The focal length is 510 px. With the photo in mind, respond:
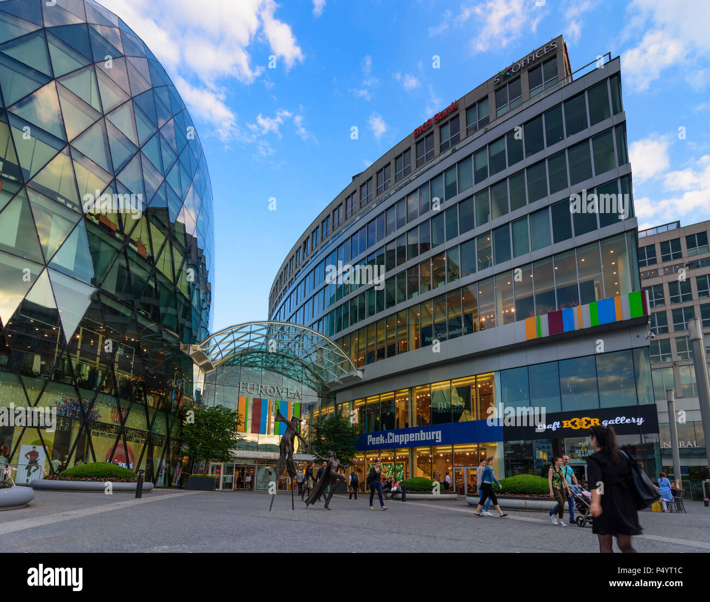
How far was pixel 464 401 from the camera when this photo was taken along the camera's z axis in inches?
1264

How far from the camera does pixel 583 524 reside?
12844mm

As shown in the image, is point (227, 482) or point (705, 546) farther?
point (227, 482)

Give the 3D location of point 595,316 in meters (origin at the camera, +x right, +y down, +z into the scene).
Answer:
(12.03, 0.78, 25.69)

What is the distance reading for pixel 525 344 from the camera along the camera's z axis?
28922mm

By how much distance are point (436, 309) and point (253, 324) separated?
1341 centimetres

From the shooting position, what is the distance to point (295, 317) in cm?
6059

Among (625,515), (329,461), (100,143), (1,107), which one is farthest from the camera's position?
(100,143)

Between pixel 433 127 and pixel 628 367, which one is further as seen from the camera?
pixel 433 127

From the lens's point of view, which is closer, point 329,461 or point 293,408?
point 329,461

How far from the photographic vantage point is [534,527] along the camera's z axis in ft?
40.9

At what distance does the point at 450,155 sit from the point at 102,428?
28.0m

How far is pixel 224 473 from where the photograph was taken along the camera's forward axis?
135 ft

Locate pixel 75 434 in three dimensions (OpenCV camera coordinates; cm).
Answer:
(-1317, 628, 2417)

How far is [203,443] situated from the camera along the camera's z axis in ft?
116

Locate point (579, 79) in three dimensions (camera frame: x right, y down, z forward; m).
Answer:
(12.73, -12.55, 29.11)

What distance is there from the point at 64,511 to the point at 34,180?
55.2 feet

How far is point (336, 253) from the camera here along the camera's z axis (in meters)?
49.8

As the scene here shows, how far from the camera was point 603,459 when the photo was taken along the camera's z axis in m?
5.38

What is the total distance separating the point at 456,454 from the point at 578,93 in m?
22.4

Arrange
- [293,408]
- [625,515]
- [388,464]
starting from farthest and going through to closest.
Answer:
[293,408] → [388,464] → [625,515]

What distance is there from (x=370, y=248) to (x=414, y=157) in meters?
8.24

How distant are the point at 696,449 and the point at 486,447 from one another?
2922 cm
